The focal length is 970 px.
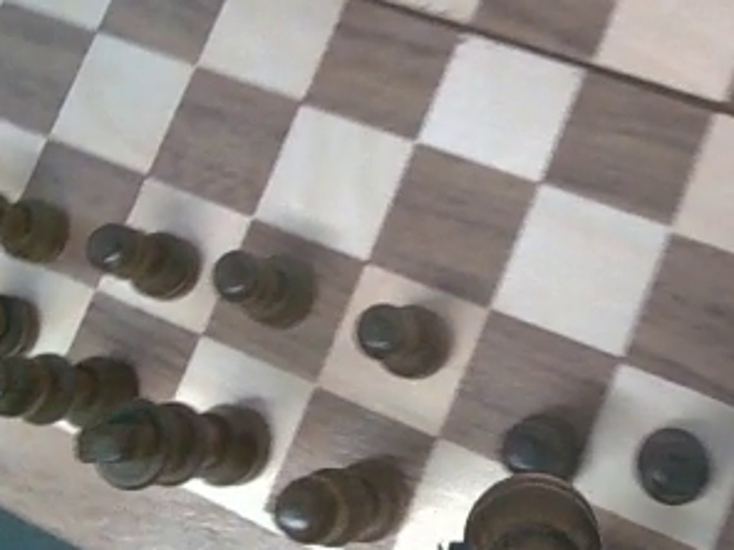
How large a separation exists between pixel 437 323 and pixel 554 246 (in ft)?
0.100

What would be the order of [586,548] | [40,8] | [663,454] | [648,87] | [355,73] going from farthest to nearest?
[40,8]
[355,73]
[648,87]
[663,454]
[586,548]

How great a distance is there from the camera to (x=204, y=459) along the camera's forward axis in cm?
19.3

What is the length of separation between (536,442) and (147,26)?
0.145 metres

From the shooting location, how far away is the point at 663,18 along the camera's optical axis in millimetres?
210

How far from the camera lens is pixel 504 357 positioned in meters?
0.207

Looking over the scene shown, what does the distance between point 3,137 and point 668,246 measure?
0.169m

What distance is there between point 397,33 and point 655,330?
0.092 metres

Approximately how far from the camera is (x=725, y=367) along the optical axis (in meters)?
0.191

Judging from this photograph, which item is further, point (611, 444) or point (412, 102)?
point (412, 102)

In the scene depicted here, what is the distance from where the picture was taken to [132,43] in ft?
0.830

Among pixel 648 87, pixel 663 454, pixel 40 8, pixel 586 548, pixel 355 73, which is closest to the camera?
pixel 586 548

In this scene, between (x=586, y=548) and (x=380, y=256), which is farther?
(x=380, y=256)

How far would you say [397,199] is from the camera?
0.222 metres

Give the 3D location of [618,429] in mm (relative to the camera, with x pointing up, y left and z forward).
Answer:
(-32, -52, 196)

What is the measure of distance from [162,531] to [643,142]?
0.138 metres

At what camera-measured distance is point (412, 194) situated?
22.1cm

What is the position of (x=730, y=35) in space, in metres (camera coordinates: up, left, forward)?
(0.053, -0.079, 0.204)

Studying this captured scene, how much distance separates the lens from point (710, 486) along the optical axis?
189 mm

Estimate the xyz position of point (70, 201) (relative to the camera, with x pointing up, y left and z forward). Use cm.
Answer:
(1.8, 7.2, 25.0)

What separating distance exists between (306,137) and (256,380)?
2.27 inches

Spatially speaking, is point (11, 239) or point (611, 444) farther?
point (11, 239)

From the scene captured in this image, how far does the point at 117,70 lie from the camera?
0.829 ft
